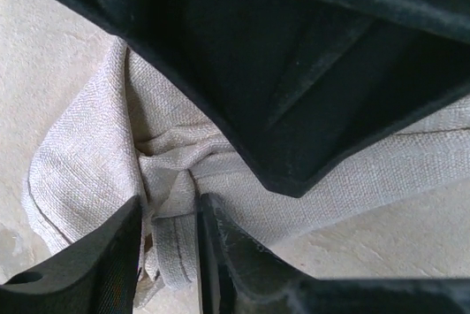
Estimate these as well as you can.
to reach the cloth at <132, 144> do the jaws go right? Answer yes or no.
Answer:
No.
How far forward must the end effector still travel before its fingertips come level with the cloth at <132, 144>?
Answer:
Roughly 1.1 centimetres.
